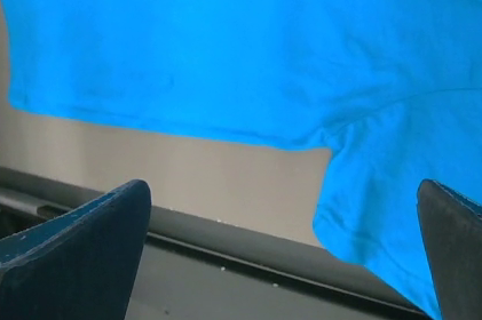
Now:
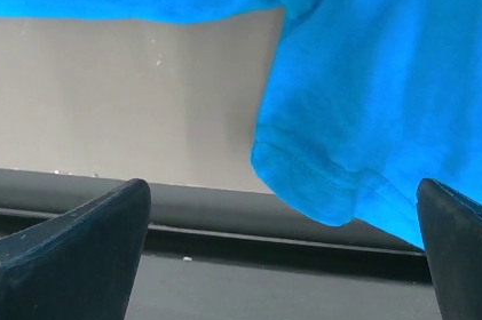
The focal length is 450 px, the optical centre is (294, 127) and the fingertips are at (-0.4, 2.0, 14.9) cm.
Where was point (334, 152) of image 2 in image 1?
[346, 220]
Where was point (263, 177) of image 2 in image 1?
[314, 231]
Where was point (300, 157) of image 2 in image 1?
[331, 221]
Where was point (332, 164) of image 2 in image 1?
[345, 225]
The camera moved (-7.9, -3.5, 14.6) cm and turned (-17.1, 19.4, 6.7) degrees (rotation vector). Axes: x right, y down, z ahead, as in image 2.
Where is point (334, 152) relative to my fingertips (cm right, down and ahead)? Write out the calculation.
In image 1: (346, 220)
Lens distortion: small
With the camera's turn undone = (346, 220) rotated by (17.1, -19.4, -6.7) degrees = (194, 86)
Parallax in x = 194 - 334 = -140 px
Pixels from centre = 194 - 294 = -100 px
Depth = (focal length * move right - pixels from centre * move ahead) / parallax = (450 * (-7.9) - (-100) * 14.6) / (-140) = (-3555 - (-1460)) / (-140) = -2095 / (-140) = 15.0 cm
Right of the camera = (x - centre x) * depth / focal length = (334 - 294) * 15.0 / 450 = 1.3 cm
Down from the camera = (y - centre y) * depth / focal length = (152 - 127) * 15.0 / 450 = 0.8 cm
Offset = (right, down, depth) - fingertips = (1.3, 0.8, 15.0) - (-0.4, 2.0, 14.9) = (1.7, -1.2, 0.1) cm
Is that point where the fingertips would close? maybe
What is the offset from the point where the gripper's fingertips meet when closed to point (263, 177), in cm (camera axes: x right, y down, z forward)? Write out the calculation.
In image 1: (314, 231)
Lens distortion: small
With the camera's turn undone = (314, 231) rotated by (17.1, -19.4, -6.7) degrees = (163, 101)
Parallax in x = 163 - 263 = -100 px
Pixels from centre = 163 - 294 = -131 px
Depth = (focal length * move right - pixels from centre * move ahead) / parallax = (450 * (-7.9) - (-131) * 14.6) / (-100) = (-3555 - (-1912.6)) / (-100) = -1642.4 / (-100) = 16.4 cm
Right of the camera = (x - centre x) * depth / focal length = (263 - 294) * 16.4 / 450 = -1.1 cm
Down from the camera = (y - centre y) * depth / focal length = (177 - 127) * 16.4 / 450 = 1.8 cm
Offset = (right, down, depth) - fingertips = (-1.1, 1.8, 16.4) - (-0.4, 2.0, 14.9) = (-0.7, -0.2, 1.5) cm
Is that point where the fingertips would close? maybe
